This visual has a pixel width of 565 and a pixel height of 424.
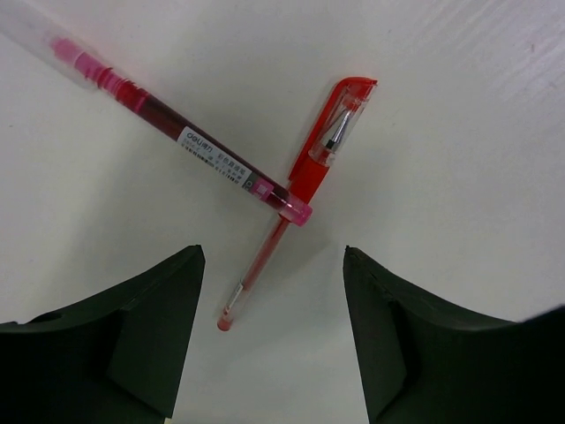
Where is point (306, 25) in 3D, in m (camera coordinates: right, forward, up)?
(0.007, 0.122, 0.066)

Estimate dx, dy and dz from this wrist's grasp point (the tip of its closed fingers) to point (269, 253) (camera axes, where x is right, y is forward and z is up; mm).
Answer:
(-1, 25, -2)

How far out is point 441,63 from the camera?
12.3 centimetres

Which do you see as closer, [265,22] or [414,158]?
[265,22]

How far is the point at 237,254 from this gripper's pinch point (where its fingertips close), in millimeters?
33

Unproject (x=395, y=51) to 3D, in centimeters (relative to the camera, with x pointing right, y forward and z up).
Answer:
(3.9, 12.3, 5.8)

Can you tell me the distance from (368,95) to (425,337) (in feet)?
0.313

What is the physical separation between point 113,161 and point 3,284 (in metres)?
0.124

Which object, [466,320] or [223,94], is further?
[223,94]

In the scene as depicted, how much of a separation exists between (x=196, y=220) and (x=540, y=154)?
5.94 inches

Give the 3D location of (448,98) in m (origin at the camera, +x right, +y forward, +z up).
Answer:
(0.061, 0.129, 0.043)

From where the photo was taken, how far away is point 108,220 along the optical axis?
173mm

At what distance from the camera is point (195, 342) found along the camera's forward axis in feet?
0.707

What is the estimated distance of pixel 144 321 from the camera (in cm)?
9.1

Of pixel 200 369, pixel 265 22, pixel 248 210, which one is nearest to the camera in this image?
pixel 265 22

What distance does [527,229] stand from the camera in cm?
15.4

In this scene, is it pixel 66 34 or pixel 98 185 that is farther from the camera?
pixel 98 185

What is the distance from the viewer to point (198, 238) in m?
0.174

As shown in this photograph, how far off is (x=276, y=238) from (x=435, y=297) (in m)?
0.090

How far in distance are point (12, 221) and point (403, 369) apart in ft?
0.660

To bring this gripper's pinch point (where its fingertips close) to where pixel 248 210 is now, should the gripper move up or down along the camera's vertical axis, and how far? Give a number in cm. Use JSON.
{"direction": "up", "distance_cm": 1.9}

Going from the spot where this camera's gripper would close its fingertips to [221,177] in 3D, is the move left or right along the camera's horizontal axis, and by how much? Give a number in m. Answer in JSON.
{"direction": "left", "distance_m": 0.022}

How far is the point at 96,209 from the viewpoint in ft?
0.560

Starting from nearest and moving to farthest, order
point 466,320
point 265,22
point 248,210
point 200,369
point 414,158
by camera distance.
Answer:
point 466,320
point 265,22
point 414,158
point 248,210
point 200,369

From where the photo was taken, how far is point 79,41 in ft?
0.431

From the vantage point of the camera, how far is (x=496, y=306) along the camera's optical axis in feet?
0.585
